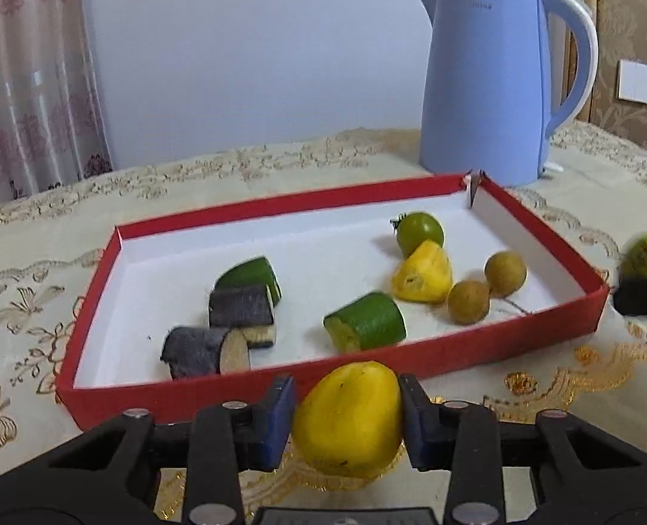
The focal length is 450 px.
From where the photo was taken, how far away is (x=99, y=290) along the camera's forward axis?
0.920ft

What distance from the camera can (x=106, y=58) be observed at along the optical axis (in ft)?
3.578

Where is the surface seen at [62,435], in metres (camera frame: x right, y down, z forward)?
(-0.144, 0.092, 0.201)

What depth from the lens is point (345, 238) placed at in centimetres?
36.6

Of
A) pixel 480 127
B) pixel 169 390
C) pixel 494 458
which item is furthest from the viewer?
pixel 480 127

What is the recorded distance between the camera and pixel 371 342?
229 millimetres

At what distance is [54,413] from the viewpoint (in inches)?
8.45

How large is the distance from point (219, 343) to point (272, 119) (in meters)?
1.016

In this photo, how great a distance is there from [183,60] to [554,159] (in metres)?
0.960

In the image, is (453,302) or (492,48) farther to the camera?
(492,48)

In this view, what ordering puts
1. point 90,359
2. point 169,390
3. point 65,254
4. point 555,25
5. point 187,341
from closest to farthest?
point 169,390 → point 187,341 → point 90,359 → point 65,254 → point 555,25

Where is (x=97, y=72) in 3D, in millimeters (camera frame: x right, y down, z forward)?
(-667, -561, 1114)

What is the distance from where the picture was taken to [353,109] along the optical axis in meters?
1.095

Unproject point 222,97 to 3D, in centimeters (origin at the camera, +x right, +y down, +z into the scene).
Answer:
(-27.2, -44.0, 112.1)

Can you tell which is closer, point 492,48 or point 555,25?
point 492,48

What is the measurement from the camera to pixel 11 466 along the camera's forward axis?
180mm

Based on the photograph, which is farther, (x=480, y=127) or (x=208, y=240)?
(x=480, y=127)

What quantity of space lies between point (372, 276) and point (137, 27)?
1.119m

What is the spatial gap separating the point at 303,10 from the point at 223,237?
0.852 metres

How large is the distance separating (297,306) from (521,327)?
0.142 meters

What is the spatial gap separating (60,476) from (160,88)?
1253 mm

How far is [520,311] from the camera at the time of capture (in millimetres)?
272

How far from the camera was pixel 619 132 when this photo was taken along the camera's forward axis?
83.2 centimetres
